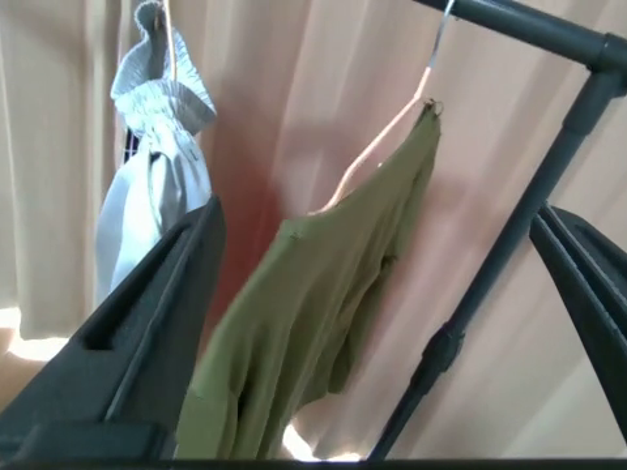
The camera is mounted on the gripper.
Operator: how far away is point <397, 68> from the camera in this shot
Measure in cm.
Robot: Approx. 64.6 centimetres.
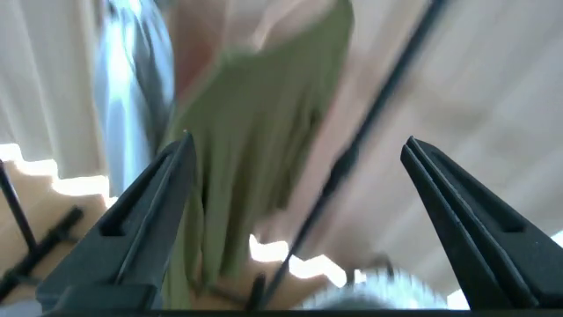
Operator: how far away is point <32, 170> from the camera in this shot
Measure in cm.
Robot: Approx. 107.3 centimetres.
